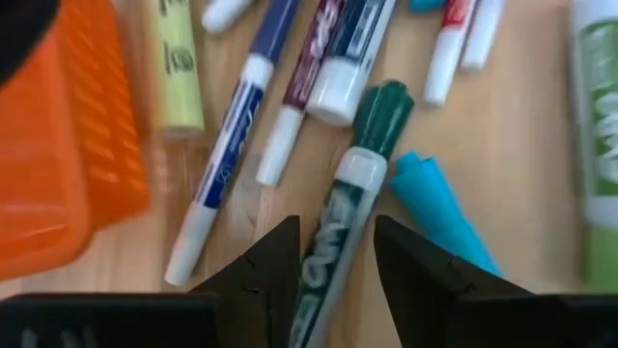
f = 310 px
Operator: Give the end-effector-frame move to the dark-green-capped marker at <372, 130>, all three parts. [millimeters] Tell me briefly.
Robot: Head 12 mm right, 33 mm up and 14 mm forward.
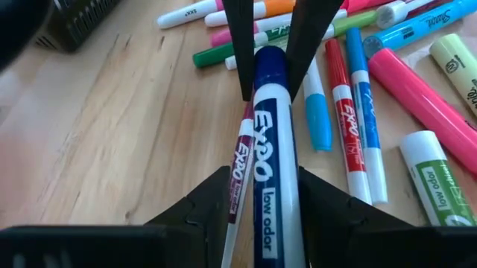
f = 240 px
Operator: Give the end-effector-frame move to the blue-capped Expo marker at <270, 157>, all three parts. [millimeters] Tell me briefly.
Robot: Head 1 mm right, 19 mm up and 18 mm back.
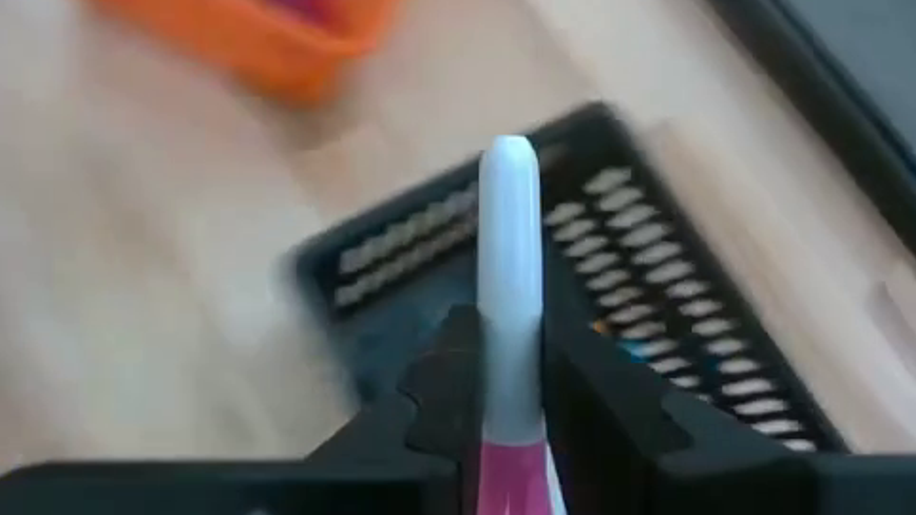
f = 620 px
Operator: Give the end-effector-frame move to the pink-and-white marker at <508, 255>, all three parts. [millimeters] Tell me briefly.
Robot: Head 1 mm left, 15 mm up and 1 mm back.
